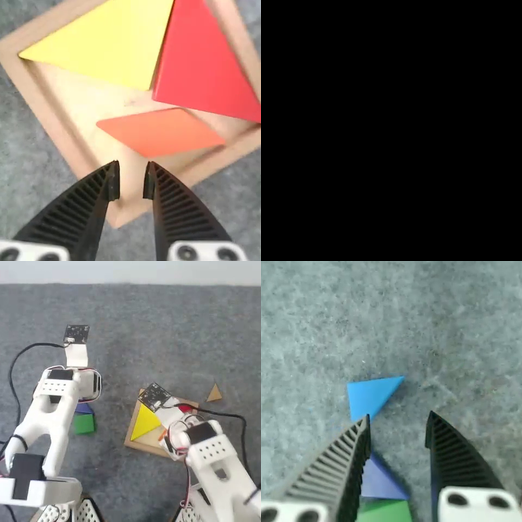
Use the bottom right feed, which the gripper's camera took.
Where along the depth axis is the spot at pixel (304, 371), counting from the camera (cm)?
Roughly 14.6 centimetres from the viewpoint.
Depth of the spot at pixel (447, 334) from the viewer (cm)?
Roughly 15.0 centimetres from the viewpoint.
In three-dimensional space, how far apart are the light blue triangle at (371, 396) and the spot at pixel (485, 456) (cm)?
~8.2 centimetres
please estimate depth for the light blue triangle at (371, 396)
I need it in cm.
About 14.0 centimetres.
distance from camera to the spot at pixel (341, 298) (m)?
Its depth is about 0.147 metres.
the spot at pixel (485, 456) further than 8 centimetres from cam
yep
